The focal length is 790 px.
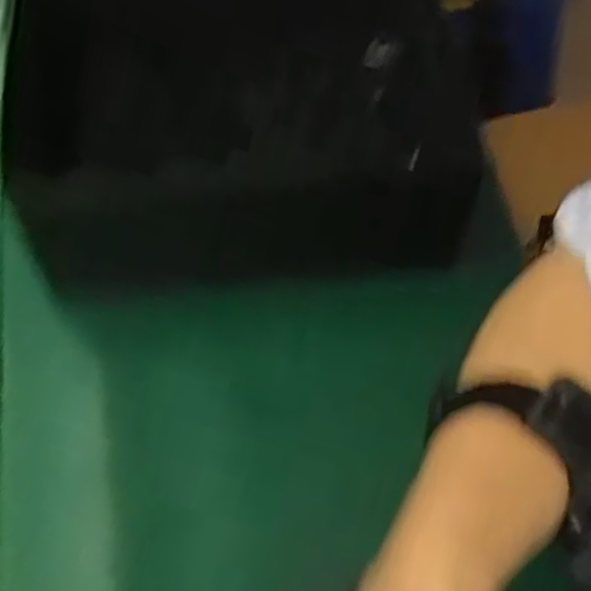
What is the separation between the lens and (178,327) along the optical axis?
0.457 metres

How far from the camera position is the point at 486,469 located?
271 millimetres

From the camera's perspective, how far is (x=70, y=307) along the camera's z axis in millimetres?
443

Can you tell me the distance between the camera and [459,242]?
1.613ft

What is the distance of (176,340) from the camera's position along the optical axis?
457 millimetres

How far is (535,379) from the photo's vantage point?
355mm

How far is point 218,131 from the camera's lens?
0.520 meters

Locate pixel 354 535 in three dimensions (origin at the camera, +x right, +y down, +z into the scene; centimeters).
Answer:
(3.5, 13.9, 44.3)

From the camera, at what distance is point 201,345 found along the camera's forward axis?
1.506 feet

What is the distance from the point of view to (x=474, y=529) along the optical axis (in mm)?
254
